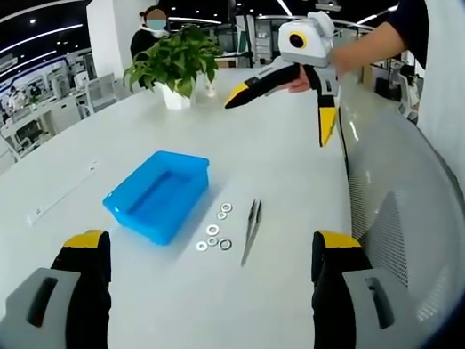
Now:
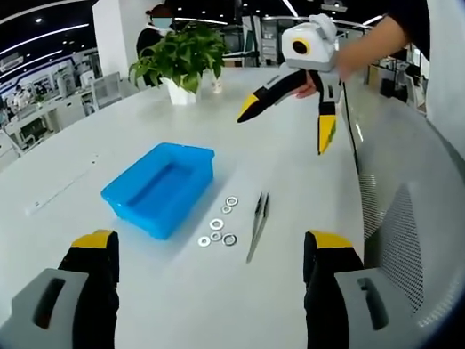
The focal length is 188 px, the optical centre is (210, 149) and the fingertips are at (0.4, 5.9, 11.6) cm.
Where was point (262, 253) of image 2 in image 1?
[257, 257]
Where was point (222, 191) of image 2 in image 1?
[217, 199]
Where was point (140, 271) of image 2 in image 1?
[143, 275]
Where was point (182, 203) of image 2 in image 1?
[180, 211]
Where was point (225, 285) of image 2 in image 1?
[222, 286]
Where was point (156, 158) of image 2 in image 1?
[154, 166]
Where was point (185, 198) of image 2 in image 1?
[182, 206]
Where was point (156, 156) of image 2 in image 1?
[154, 164]
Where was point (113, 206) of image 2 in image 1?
[115, 215]
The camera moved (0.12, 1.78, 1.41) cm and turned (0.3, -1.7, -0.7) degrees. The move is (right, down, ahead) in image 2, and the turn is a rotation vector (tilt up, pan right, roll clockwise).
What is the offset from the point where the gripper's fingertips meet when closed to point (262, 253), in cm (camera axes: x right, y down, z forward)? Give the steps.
Match in image 1: (257, 257)
Lens distortion: too large to triangulate
Depth ≈ 19.7 cm
Right of the camera ≈ 6.4 cm
Down from the camera ≈ 12.7 cm
Offset = (right, down, depth) - fingertips = (6.4, 12.7, 19.7) - (0.4, 5.9, 11.6) = (6.0, 6.8, 8.1) cm
If I closed now, would that point be between the fingertips? no
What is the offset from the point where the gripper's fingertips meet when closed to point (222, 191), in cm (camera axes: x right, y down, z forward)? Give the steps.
Match in image 1: (217, 199)
Lens distortion: small
Corrected for the turn = (217, 199) rotated by (-0.3, 1.7, 0.7) degrees = (222, 200)
Parallax in y = 200 - 191 = 9 px, too small to triangulate
Depth ≈ 30.3 cm
Right of the camera ≈ 2.1 cm
Down from the camera ≈ 7.0 cm
Offset = (right, down, depth) - fingertips = (2.1, 7.0, 30.3) - (0.4, 5.9, 11.6) = (1.7, 1.1, 18.7) cm
If I closed now, would that point be between the fingertips? no
